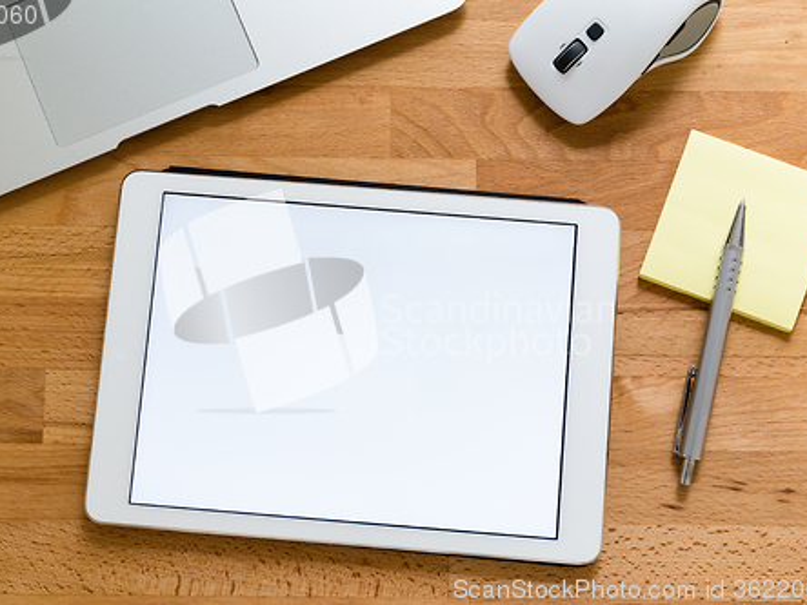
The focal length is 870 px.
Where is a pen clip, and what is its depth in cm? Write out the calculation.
Position in the image: (684, 409)
Edge pixels: (675, 453), (693, 366)
Size in pixels = sqrt((693 - 675)^2 + (453 - 366)^2) = 89 px
Physical size: about 4.4 cm
Depth = focal length * physical size / size in pixels = 870 * 4.4 / 89 = 43.0 cm
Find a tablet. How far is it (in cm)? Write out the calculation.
Position in the image: (358, 366)
Edge pixels: (104, 347), (609, 384)
Size in pixels = sqrt((609 - 104)^2 + (384 - 347)^2) = 506 px
Physical size: about 23.7 cm
Depth = focal length * physical size / size in pixels = 870 * 23.7 / 506 = 40.7 cm
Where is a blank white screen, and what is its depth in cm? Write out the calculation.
Position in the image: (397, 409)
Edge pixels: (139, 442), (567, 340)
Size in pixels = sqrt((567 - 139)^2 + (442 - 340)^2) = 440 px
Physical size: about 20.5 cm
Depth = focal length * physical size / size in pixels = 870 * 20.5 / 440 = 40.5 cm
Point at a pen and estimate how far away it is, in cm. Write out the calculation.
Position in the image: (709, 357)
Edge pixels: (680, 480), (742, 200)
Size in pixels = sqrt((742 - 680)^2 + (480 - 200)^2) = 287 px
Physical size: about 13.8 cm
Depth = focal length * physical size / size in pixels = 870 * 13.8 / 287 = 41.8 cm
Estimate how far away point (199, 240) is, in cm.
40.9
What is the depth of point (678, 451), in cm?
42.0
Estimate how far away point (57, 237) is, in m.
0.433
